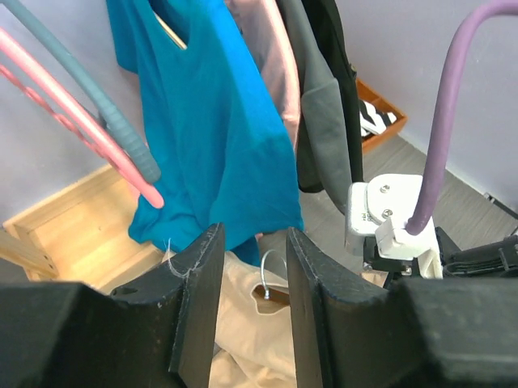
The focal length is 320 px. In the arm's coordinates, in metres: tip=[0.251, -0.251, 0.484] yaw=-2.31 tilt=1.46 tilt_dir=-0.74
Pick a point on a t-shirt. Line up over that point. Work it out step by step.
T-shirt: pixel (218, 141)
Spot straight below the gripper: (255, 345)
Error right in the image: about -0.044 m
Error up in the image: about 0.186 m
Image right, in the arm's axes = (cos(yaw), sin(yaw)) = (cos(-2.31), sin(-2.31)) = (-0.674, -0.739)
Image up, in the arm's axes = (-sin(yaw), cos(yaw)) = (0.739, -0.674)
Move = error right * image right + error up * image up = -0.044 * (-0.674, -0.739) + 0.186 * (0.739, -0.674) = (0.167, -0.093) m
Goal = tip + move = (0.251, -0.251) + (0.167, -0.093) = (0.418, -0.344) m
Distance to move = sqrt(0.167^2 + (-0.093)^2) = 0.191 m
Lined up before moving (within 0.02 m)? 0.191 >= 0.02, so no
